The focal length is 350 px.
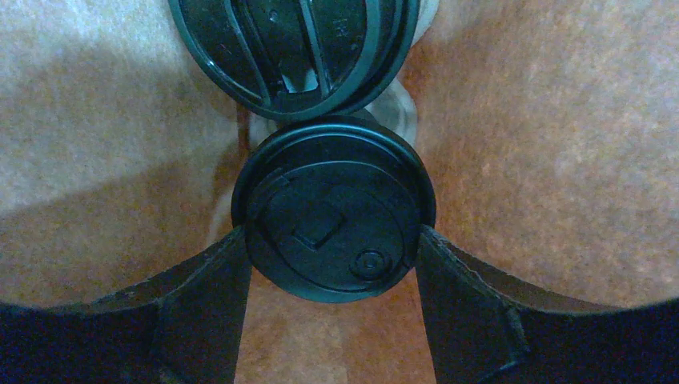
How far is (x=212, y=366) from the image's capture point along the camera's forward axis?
30 millimetres

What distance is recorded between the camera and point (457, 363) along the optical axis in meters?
0.03

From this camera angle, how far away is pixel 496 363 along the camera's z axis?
3.0cm

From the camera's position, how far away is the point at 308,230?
12.4 cm
